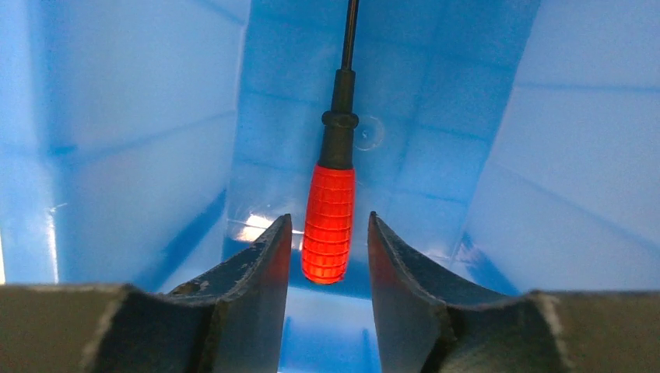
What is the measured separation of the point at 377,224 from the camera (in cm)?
12.9

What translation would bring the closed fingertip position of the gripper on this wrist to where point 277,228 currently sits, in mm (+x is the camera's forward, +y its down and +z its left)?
(-27, -1, 19)

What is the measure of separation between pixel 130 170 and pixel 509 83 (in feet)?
0.522

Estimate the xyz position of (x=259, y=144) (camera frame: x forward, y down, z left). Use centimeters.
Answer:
(16.5, -2.1, 3.6)

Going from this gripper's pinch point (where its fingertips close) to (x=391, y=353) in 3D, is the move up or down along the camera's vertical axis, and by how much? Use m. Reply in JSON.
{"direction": "down", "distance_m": 0.027}

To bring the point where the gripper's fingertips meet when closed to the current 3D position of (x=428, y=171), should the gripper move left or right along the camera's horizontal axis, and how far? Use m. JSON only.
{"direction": "right", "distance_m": 0.050}

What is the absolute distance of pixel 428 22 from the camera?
0.149 m

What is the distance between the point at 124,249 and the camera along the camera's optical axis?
3.30 inches

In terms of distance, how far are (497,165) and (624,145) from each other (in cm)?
6.3

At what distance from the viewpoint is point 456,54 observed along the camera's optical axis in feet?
0.502

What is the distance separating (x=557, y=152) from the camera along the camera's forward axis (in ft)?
0.404

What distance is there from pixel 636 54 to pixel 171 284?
16.6 centimetres

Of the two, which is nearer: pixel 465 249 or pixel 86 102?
pixel 86 102

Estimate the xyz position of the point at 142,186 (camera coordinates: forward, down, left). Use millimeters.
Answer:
(87, 0, 50)

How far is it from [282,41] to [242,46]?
0.71 inches

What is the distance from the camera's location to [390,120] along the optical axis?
0.162m

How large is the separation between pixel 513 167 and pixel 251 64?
4.98 inches

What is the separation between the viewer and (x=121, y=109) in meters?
0.072

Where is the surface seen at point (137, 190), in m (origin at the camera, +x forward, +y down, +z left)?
(0.085, 0.001, 0.050)

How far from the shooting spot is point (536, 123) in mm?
138

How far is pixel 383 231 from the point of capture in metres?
0.120

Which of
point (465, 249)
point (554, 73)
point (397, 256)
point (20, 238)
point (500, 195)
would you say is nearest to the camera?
point (20, 238)

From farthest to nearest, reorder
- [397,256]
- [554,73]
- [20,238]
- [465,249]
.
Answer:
1. [465,249]
2. [554,73]
3. [397,256]
4. [20,238]

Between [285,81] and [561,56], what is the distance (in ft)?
0.377

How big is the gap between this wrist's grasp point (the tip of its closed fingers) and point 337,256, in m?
0.015

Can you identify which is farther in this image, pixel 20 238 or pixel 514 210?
pixel 514 210

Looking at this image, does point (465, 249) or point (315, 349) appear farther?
point (465, 249)
